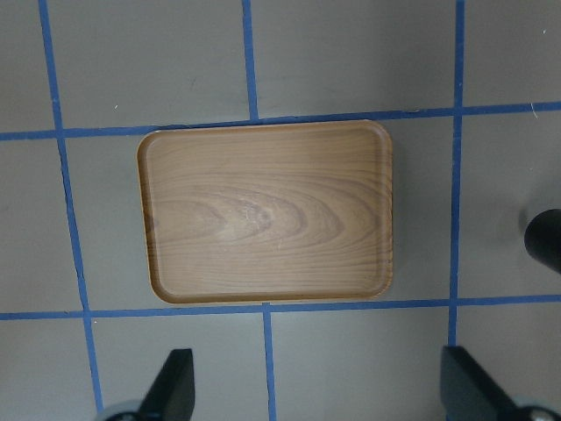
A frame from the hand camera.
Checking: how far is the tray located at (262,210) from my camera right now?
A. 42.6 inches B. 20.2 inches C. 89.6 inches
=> B
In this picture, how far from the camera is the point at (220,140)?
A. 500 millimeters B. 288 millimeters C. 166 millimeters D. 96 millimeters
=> A
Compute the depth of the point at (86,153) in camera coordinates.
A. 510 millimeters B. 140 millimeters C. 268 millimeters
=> A
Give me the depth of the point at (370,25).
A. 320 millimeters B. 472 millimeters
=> B
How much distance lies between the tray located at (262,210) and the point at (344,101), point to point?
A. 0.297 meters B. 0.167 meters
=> B
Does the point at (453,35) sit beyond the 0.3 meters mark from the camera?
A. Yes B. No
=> A
